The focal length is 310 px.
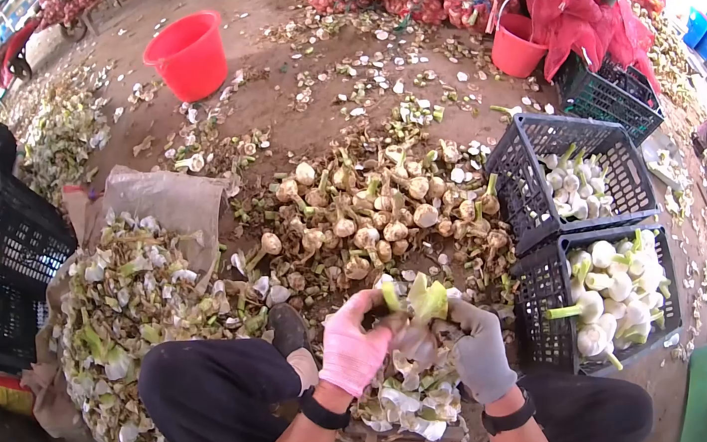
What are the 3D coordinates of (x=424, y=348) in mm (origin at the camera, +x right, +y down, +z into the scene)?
(79, 147, 324)

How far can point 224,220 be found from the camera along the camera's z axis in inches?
31.37

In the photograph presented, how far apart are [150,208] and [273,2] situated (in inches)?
50.35

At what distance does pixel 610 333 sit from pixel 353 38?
1286 millimetres

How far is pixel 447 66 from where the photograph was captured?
1.01 meters

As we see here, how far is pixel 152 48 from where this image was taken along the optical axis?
79.7 centimetres

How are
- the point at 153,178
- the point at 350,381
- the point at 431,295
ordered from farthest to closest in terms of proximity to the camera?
the point at 153,178, the point at 431,295, the point at 350,381

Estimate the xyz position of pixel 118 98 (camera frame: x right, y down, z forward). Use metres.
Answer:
(-1.156, -0.581, 1.062)

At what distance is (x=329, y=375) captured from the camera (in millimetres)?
288

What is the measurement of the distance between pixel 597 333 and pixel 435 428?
0.39 m

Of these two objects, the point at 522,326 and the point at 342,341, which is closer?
the point at 342,341

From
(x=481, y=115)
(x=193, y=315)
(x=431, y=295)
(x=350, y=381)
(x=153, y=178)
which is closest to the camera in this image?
(x=350, y=381)

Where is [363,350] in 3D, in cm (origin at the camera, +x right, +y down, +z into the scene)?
(0.9, 13.3, 29.5)

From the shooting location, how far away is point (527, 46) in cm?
88.8

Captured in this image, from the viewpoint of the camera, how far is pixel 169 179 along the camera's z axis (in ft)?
2.54

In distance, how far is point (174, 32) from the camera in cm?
80.7

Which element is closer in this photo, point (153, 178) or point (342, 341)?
point (342, 341)

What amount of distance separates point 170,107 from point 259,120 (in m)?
0.45

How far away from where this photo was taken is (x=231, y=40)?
1.14 metres

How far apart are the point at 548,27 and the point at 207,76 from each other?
1.28 meters

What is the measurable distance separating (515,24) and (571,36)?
0.785 ft

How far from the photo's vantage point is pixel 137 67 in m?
1.14

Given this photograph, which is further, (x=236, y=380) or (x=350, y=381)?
(x=236, y=380)
